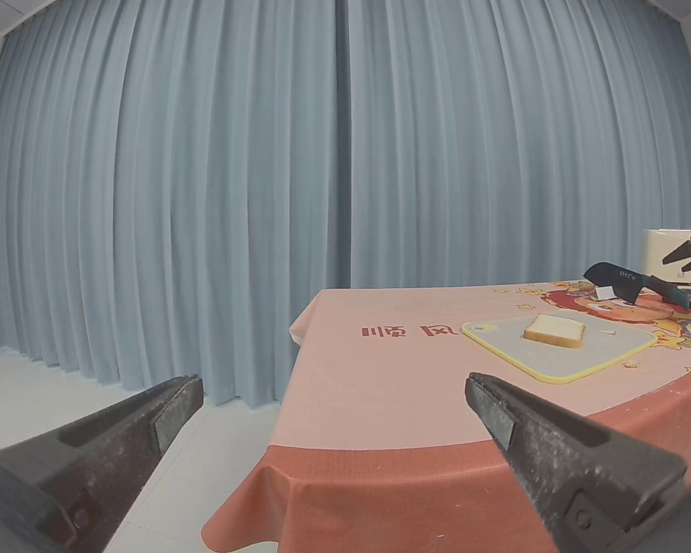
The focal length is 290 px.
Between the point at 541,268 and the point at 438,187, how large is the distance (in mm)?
656

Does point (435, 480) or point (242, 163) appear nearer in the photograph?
point (435, 480)

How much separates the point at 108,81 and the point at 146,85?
33.2cm

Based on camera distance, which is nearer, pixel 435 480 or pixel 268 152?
pixel 435 480

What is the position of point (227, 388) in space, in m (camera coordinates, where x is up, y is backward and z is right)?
(-0.592, -1.364, -0.597)

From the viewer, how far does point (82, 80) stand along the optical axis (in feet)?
3.35

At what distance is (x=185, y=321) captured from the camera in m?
1.28

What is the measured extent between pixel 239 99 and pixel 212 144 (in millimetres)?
243

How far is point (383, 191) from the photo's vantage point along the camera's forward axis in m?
1.18

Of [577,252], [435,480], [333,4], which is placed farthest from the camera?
[577,252]

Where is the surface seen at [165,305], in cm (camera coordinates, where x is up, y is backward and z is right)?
(-16.7, -125.7, -88.7)

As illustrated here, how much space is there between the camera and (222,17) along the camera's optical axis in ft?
3.23

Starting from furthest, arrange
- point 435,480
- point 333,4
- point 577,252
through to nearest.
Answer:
point 577,252 → point 333,4 → point 435,480

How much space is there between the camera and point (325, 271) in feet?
3.87

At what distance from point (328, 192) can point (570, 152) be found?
49.30 inches

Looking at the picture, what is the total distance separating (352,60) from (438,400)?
1.34 meters

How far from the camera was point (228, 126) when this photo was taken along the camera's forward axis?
113.6cm

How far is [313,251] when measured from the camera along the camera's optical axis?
47.23 inches

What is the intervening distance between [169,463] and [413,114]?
1.82m

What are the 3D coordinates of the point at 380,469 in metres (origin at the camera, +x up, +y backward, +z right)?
(-0.128, -0.172, 0.025)

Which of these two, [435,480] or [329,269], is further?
[329,269]

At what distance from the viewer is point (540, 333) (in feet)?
1.14

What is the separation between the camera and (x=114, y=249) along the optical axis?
1201 millimetres
